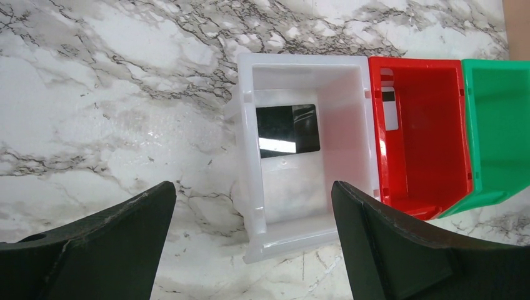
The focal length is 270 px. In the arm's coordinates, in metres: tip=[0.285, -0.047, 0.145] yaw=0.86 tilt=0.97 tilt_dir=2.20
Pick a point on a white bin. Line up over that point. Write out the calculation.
White bin: pixel (282, 202)
Where the gripper would land: (217, 180)
Error right in the picture ~ 0.070 m
Error up in the picture ~ -0.026 m
Picture right, in the arm's axes = (cos(yaw), sin(yaw)) = (cos(0.86), sin(0.86)) = (0.652, 0.758)
Picture up, in the arm's axes = (-sin(yaw), cos(yaw)) = (-0.758, 0.652)
Move = error right * picture right + error up * picture up = 0.070 * (0.652, 0.758) + (-0.026) * (-0.758, 0.652) = (0.065, 0.036) m
Target = tip + move = (0.285, -0.047) + (0.065, 0.036) = (0.350, -0.011) m
Length of the move = sqrt(0.065**2 + 0.036**2) = 0.074 m
Lined up before the move (within 0.02 m)? 0.074 >= 0.02, so no
